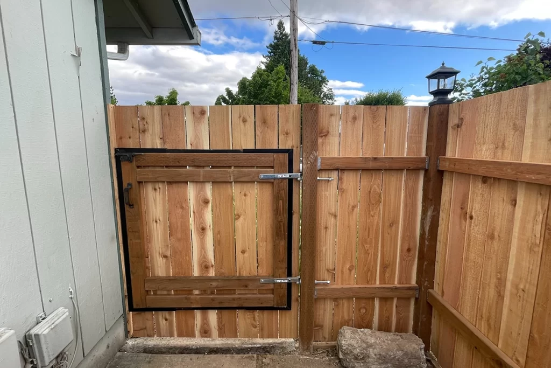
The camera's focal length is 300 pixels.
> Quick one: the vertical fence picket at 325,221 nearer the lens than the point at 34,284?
no
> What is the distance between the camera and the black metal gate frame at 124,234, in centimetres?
Its depth is about 224.1 centimetres.
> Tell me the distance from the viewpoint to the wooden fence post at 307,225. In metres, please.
The camera is 2.196 metres from the wooden fence post at 307,225.
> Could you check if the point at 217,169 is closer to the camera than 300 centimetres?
yes
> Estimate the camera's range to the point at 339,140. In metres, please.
Its depth is about 2.162 metres.
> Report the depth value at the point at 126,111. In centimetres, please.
About 212.9 centimetres.
